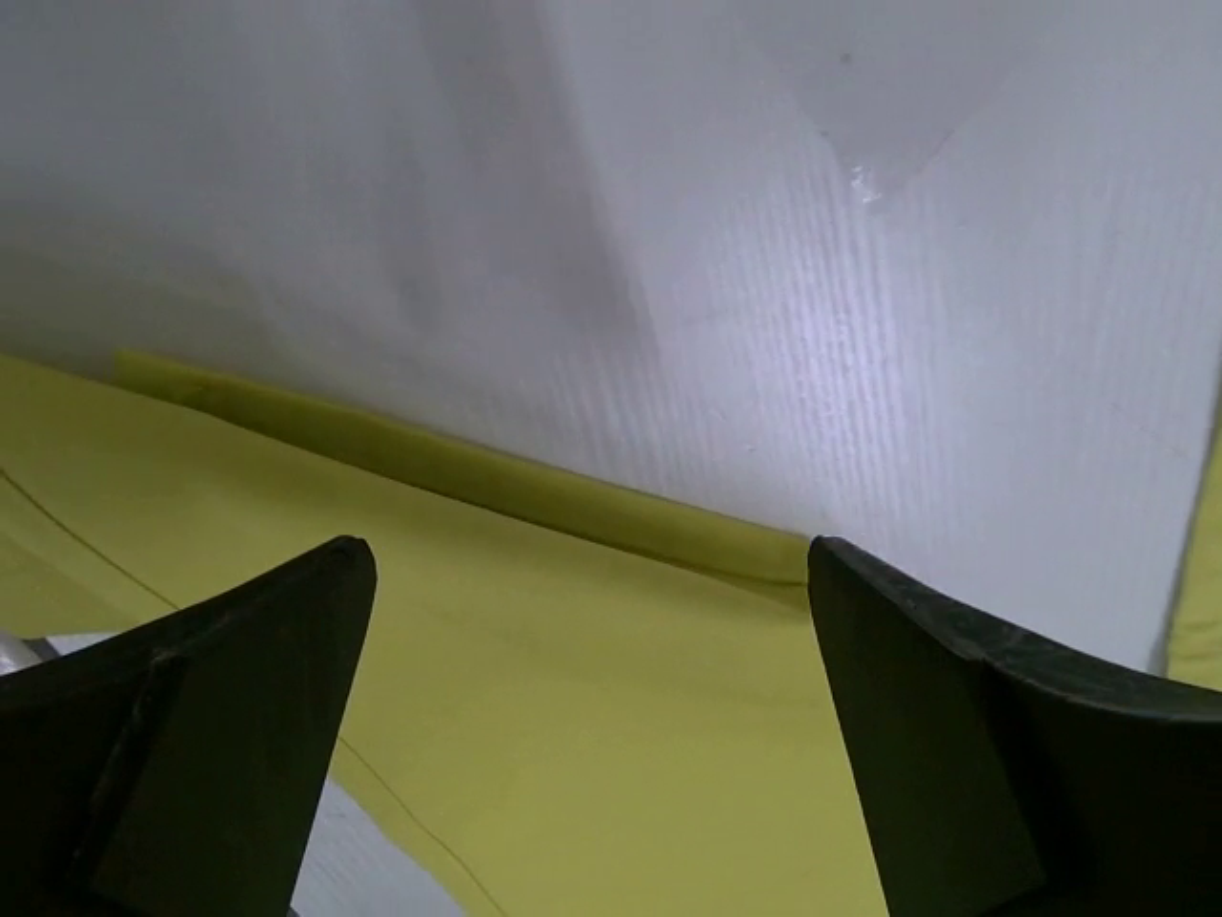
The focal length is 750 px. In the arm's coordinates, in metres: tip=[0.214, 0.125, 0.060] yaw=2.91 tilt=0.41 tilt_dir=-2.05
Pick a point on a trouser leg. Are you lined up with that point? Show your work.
Trouser leg: at (573, 726)
Going straight down, the gripper lands at: (571, 430)
Offset right in the image: about -0.003 m
Offset up in the image: about -0.108 m
Image right, in the arm's axes = (cos(yaw), sin(yaw)) = (cos(2.91), sin(2.91)) = (-0.973, 0.230)
Image up, in the arm's axes = (-sin(yaw), cos(yaw)) = (-0.230, -0.973)
Move = offset right * image right + offset up * image up = -0.003 * (-0.973, 0.230) + (-0.108) * (-0.230, -0.973) = (0.028, 0.104) m
Target = tip + move = (0.214, 0.125) + (0.028, 0.104) = (0.242, 0.229) m
Length of the move = sqrt(0.028^2 + 0.104^2) = 0.108 m
Lined up (within 0.02 m)? 0.108 >= 0.02, so no
